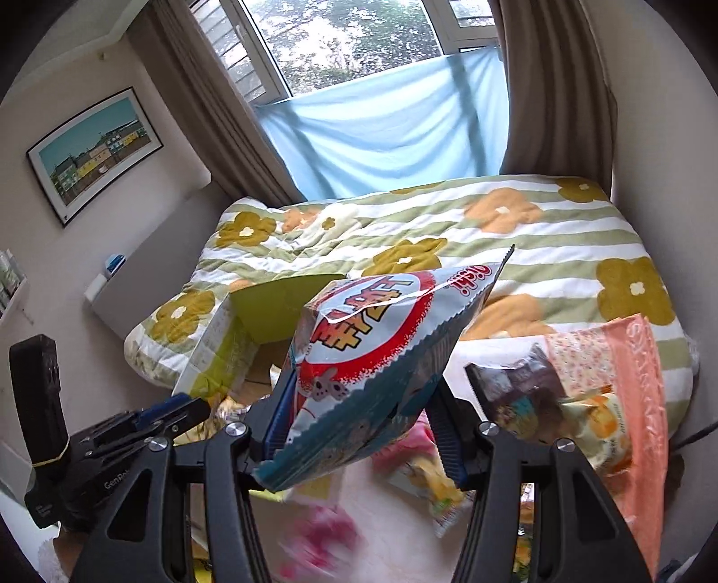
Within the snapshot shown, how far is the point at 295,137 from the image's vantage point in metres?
1.263

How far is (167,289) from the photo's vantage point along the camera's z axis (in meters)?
1.099

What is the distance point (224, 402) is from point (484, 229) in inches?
32.49

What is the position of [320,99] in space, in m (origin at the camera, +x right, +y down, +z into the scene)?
(-0.192, -1.041, 1.093)

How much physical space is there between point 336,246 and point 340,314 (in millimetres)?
956

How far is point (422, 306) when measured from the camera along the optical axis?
88 millimetres

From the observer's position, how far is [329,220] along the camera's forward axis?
1108 mm

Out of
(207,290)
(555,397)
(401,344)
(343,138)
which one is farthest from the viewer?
(343,138)

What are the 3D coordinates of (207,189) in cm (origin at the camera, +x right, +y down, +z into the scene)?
(-87.3, -67.5, 131.4)

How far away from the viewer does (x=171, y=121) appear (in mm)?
1089

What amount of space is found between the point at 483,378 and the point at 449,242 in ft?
2.034

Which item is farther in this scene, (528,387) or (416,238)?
(416,238)

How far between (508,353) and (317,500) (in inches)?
11.73

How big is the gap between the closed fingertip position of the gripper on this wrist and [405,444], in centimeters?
16.4

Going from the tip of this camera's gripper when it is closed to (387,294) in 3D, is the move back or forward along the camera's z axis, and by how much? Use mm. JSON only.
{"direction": "back", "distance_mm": 34}

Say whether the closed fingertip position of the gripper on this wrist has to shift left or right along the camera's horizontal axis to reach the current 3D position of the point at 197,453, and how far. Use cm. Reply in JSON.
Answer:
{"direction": "left", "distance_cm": 5.2}

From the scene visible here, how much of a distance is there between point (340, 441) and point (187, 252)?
1462mm

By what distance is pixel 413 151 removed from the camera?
47.25 inches

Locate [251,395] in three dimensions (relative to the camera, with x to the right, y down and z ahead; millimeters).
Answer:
(-182, 153, 427)

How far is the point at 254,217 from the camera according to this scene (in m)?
1.257

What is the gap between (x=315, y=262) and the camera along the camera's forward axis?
1001mm

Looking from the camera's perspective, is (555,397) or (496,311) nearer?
(555,397)

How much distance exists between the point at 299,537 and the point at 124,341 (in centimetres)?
116.5

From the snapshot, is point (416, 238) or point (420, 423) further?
point (416, 238)

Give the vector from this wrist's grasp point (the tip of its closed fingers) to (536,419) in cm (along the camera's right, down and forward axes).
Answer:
(17.4, 7.6, 8.4)

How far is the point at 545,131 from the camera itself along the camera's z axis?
0.767 meters

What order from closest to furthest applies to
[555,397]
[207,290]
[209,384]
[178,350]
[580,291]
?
1. [555,397]
2. [209,384]
3. [580,291]
4. [178,350]
5. [207,290]
